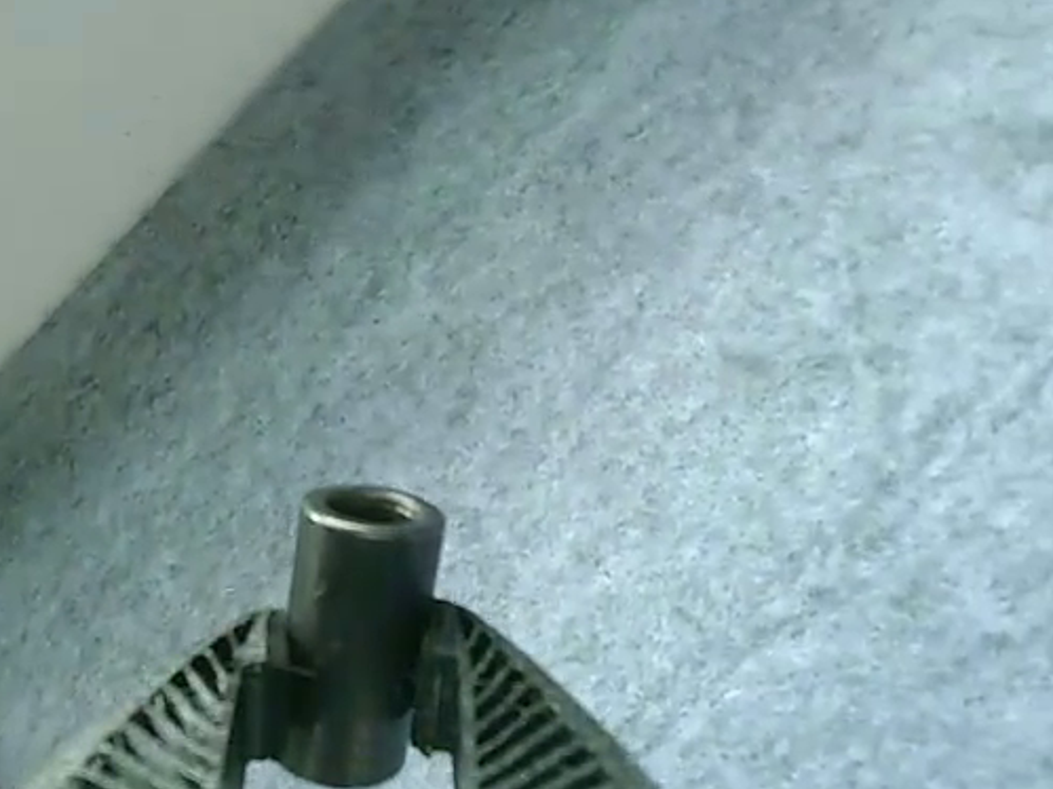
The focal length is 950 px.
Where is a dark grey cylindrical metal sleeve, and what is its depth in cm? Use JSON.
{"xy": [370, 541], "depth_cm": 10.9}
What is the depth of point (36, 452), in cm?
35.6
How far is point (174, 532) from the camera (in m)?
0.294
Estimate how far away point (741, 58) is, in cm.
26.1
